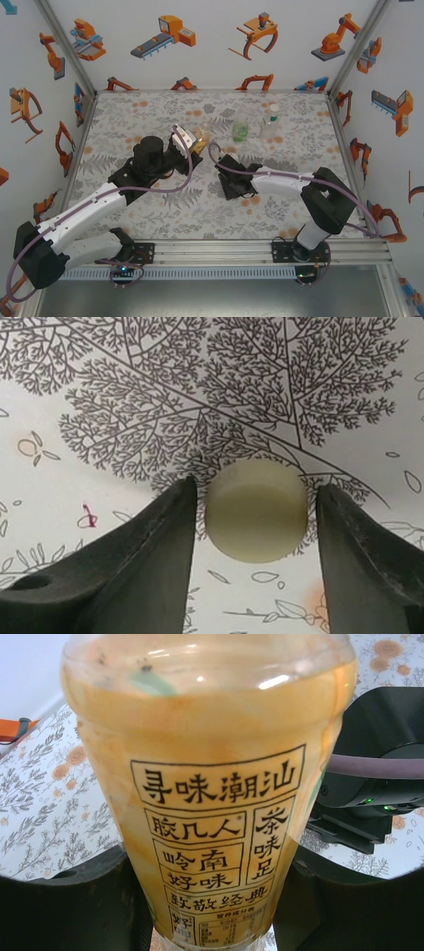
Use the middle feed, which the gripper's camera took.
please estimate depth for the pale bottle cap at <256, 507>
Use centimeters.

14.0

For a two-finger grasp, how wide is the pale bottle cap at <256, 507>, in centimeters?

2.9

